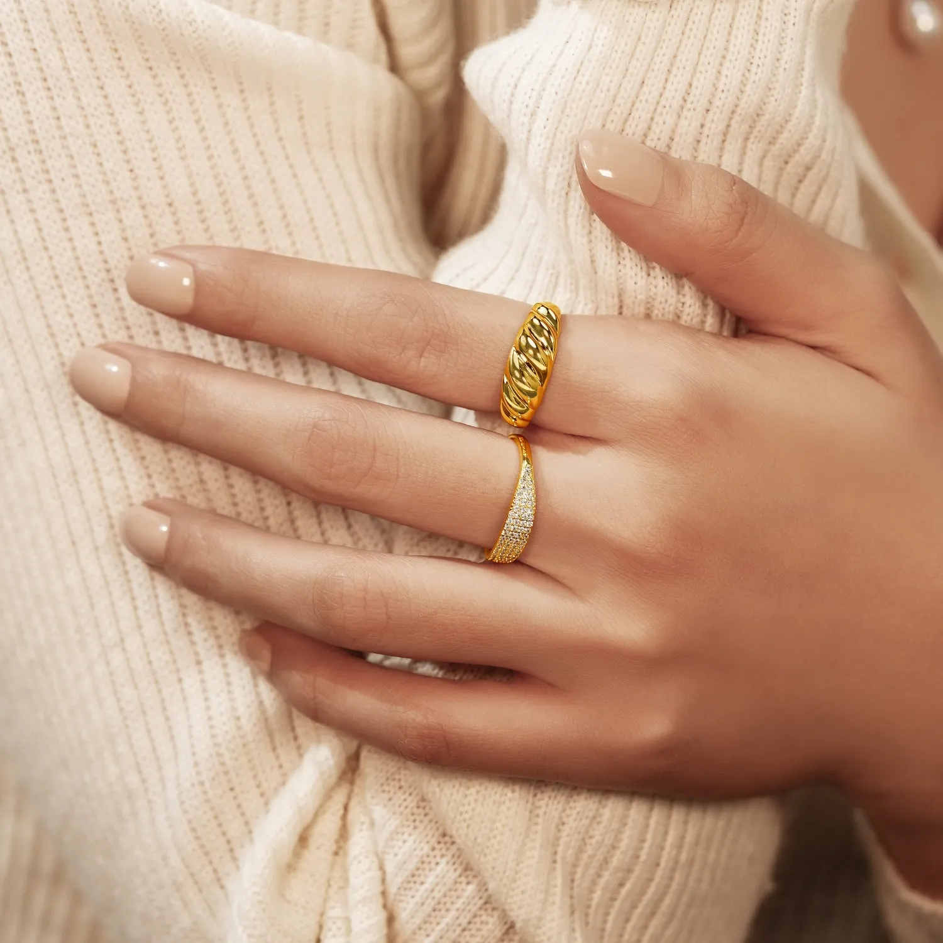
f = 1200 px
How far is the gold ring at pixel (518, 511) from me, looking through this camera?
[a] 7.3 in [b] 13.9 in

[a]

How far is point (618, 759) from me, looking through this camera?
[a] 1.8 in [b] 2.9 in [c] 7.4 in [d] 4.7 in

[c]

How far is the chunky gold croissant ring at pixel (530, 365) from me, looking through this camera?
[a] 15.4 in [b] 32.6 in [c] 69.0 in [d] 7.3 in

[d]

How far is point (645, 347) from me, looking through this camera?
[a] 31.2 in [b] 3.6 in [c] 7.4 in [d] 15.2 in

[c]

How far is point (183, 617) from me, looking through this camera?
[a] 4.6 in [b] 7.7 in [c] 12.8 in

[b]

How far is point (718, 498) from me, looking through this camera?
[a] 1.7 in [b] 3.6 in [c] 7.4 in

[c]

